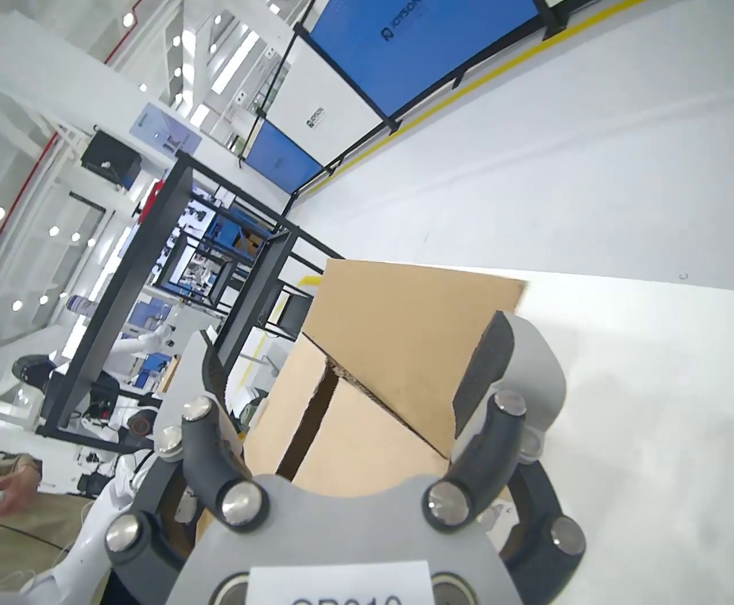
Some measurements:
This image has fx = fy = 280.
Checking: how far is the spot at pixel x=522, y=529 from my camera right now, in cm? about 6.7 cm
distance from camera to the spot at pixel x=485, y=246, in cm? about 117.6 cm
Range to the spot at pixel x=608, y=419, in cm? about 23.3 cm
